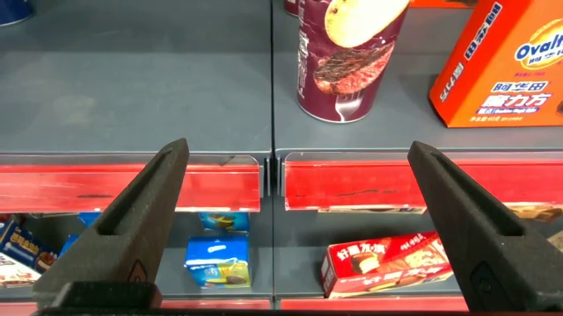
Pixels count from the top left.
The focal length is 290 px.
Q: Which one is farther, camera-wise: the orange box near <501, 61> or the surface at <259, 60>?
[1] the surface at <259, 60>
[2] the orange box near <501, 61>
A: [1]
Q: From this vantage point, how far off is the maroon chip can near <347, 53>?
[1] 189 mm
[2] 122 mm
A: [1]
Q: i need the depth for the surface at <106, 175>
[1] 759 mm
[2] 1428 mm
[3] 404 mm
[4] 215 mm
A: [4]
Q: Which lies at the greater depth: the surface at <496, 166> or the surface at <224, 89>?
[1] the surface at <224, 89>
[2] the surface at <496, 166>
A: [1]
Q: distance camera the surface at <189, 139>
[1] 226 mm
[2] 127 mm
A: [1]
Q: Tell me the distance between the camera and the surface at <295, 266>.
[1] 566 mm
[2] 301 mm
A: [1]
Q: For this image, determine the depth of the surface at <498, 141>.
[1] 423 mm
[2] 118 mm
[3] 223 mm
A: [3]
